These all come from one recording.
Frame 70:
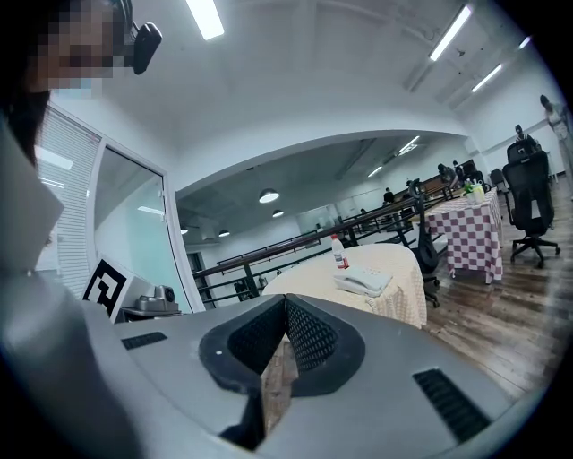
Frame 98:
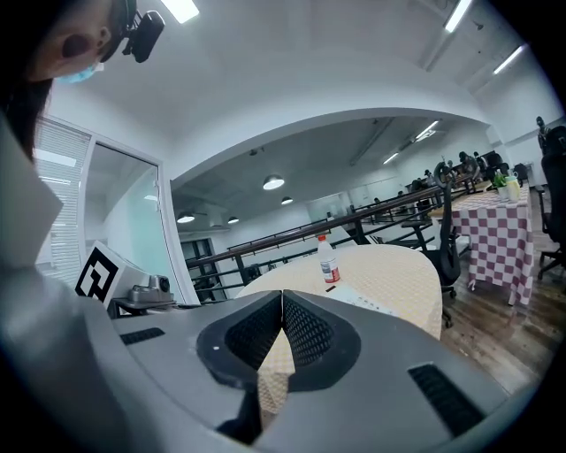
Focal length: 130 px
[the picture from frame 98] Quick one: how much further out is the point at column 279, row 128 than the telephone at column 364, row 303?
104 cm.

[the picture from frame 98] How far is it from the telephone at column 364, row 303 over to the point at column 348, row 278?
26 cm.

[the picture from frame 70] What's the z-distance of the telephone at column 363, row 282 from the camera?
43 cm.

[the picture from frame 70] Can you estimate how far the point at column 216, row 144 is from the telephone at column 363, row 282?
226 cm.

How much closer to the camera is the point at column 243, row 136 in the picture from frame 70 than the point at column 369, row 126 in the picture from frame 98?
167 cm.

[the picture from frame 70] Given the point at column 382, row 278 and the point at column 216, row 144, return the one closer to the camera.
The point at column 382, row 278.

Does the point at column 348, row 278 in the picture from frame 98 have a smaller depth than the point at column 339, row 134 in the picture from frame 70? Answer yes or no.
Yes.

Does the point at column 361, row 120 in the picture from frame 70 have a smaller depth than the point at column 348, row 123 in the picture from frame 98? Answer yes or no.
Yes.

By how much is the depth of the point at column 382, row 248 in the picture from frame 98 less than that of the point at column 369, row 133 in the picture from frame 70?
92 cm.

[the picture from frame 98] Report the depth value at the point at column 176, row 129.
157 cm.

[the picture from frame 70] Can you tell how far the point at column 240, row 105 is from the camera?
169 cm.

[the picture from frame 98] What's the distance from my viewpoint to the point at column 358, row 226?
126 cm.

